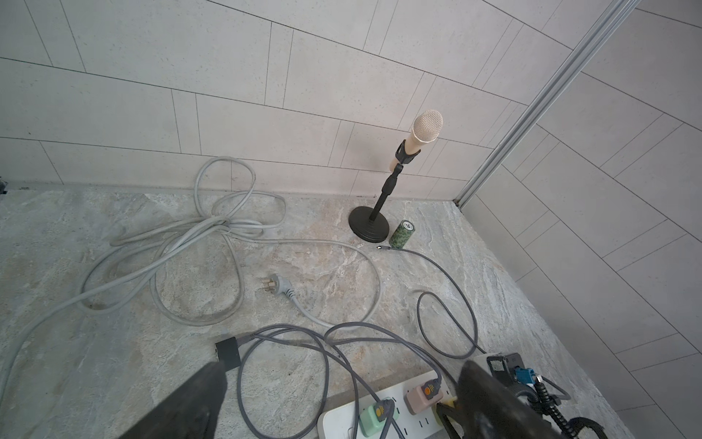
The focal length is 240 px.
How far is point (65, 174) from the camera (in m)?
0.48
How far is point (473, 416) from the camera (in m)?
0.08
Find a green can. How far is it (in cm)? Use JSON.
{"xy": [403, 232], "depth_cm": 59.3}
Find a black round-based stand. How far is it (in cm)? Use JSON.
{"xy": [371, 231], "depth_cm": 61.4}
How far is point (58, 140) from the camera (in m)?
0.44
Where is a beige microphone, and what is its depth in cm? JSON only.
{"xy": [427, 124], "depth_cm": 41.1}
